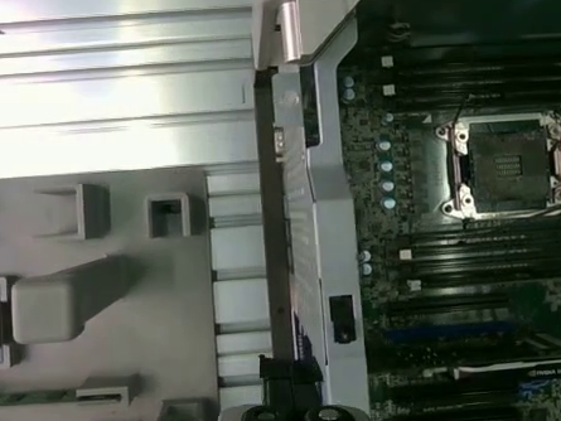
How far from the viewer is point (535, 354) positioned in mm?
303

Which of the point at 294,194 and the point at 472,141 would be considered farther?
the point at 472,141

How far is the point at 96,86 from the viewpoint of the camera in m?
0.37

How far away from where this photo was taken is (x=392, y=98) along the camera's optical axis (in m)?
0.36

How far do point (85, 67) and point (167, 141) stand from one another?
84mm

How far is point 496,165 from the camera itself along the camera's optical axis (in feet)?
1.20

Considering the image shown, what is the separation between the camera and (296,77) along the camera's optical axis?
0.740 feet

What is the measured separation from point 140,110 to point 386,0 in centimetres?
19.6

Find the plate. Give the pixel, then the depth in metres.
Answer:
(172, 309), 0.367 metres

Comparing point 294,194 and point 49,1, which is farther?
point 49,1

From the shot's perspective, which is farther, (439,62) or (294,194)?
(439,62)

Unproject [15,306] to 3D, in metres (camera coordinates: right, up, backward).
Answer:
(-0.121, -0.044, -0.224)

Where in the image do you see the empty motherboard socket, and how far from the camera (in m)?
(512, 165), 0.368 m

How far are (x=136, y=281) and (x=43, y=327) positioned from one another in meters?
0.14

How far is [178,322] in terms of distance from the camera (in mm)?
367

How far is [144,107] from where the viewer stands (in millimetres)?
369

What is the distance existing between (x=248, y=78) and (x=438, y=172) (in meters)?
0.16

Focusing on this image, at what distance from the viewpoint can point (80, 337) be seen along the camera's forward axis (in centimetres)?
36.2

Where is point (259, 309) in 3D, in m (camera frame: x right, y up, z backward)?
(-0.016, -0.074, -0.376)
